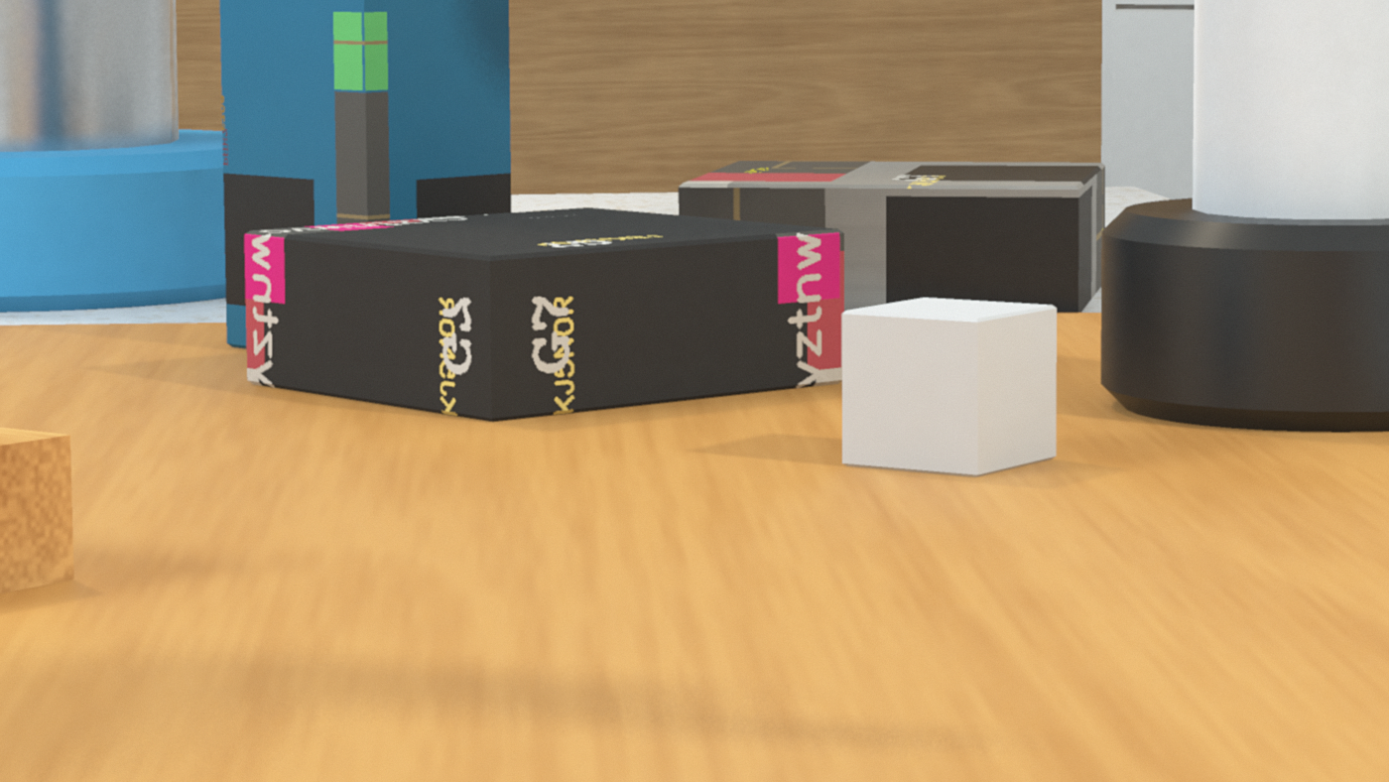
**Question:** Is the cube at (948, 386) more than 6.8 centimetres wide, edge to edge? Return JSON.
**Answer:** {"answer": false}

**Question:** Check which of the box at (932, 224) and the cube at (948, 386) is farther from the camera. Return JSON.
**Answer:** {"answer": "box"}

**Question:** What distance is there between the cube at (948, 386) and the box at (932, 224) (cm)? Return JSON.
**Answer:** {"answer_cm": 25.7}

